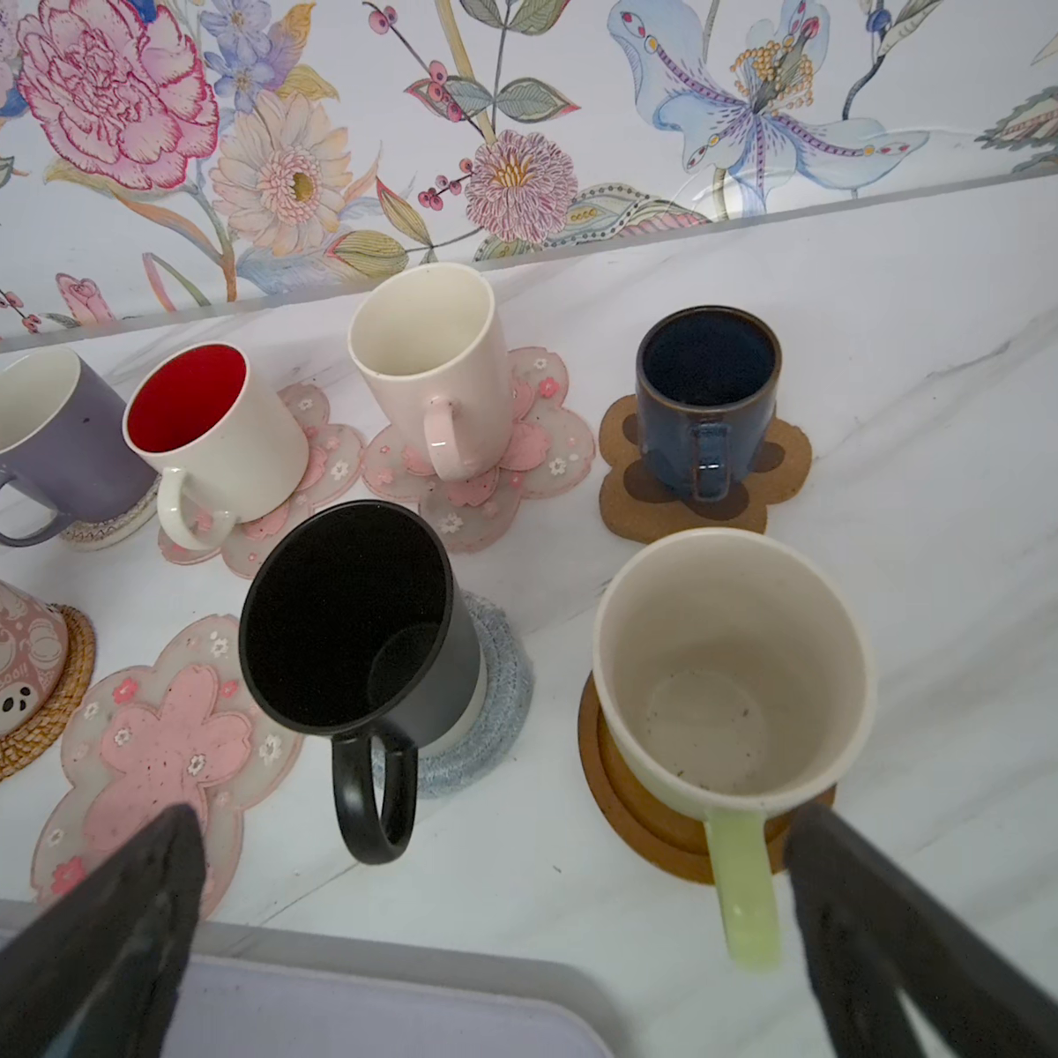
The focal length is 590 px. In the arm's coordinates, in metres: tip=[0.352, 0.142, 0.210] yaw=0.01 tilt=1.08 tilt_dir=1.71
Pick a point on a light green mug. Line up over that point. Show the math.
Light green mug: at (728, 676)
Going straight down, the gripper lands at: (593, 897)
Offset right in the picture ~ 0.071 m
Offset up in the picture ~ 0.077 m
Picture right, in the arm's axes = (cos(yaw), sin(yaw)) = (cos(0.01), sin(0.01)) = (1.000, 0.010)
Picture up, in the arm's axes = (-sin(yaw), cos(yaw)) = (-0.010, 1.000)
Move = offset right * picture right + offset up * picture up = 0.071 * (1.000, 0.010) + 0.077 * (-0.010, 1.000) = (0.070, 0.078) m
Goal = tip + move = (0.352, 0.142) + (0.070, 0.078) = (0.422, 0.220) m
Distance to move = sqrt(0.070**2 + 0.078**2) = 0.105 m
Lined up to begin with (within 0.02 m)? 0.105 >= 0.02, so no
